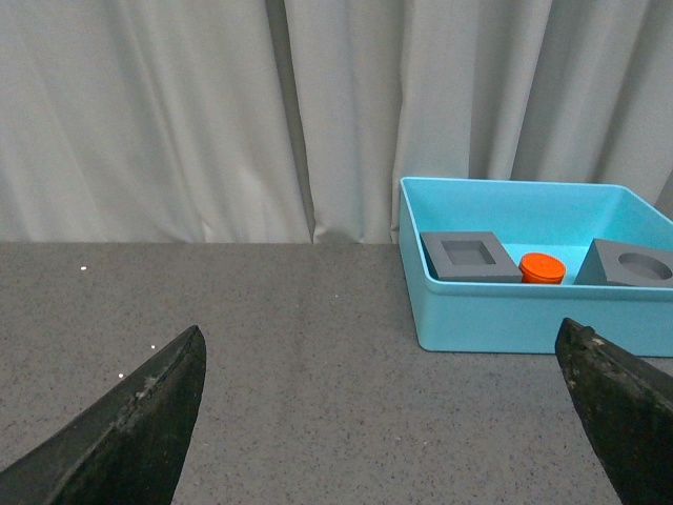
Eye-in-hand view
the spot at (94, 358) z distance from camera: 0.44 m
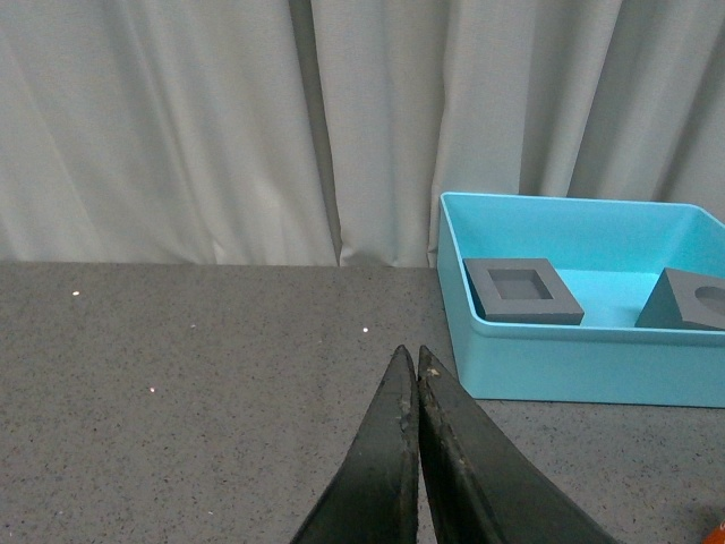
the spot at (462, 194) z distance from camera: 0.54 m
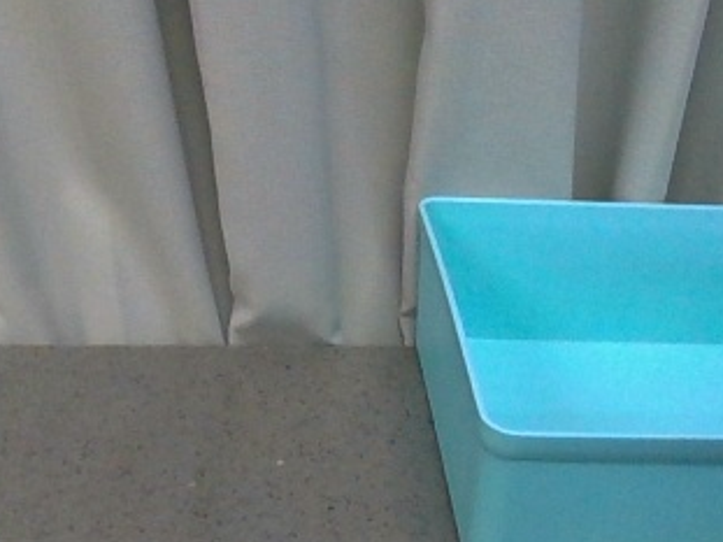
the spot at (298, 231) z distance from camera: 0.57 m
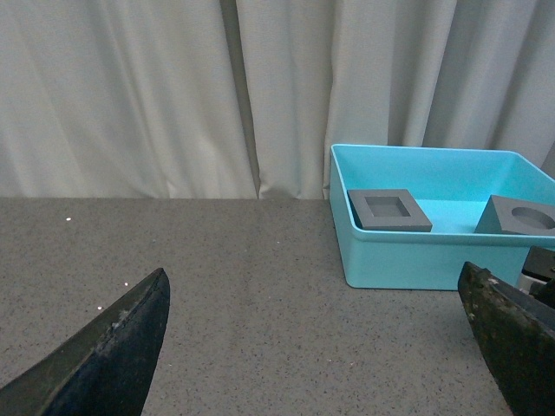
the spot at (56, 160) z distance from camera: 0.58 m
